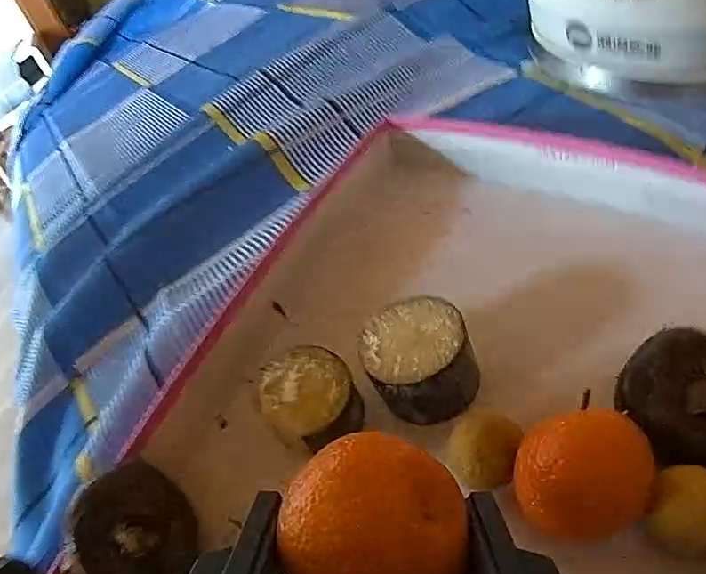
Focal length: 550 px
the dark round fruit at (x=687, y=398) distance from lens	13.5 cm
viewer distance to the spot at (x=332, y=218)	24.3 cm
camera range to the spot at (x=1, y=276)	151.5 cm
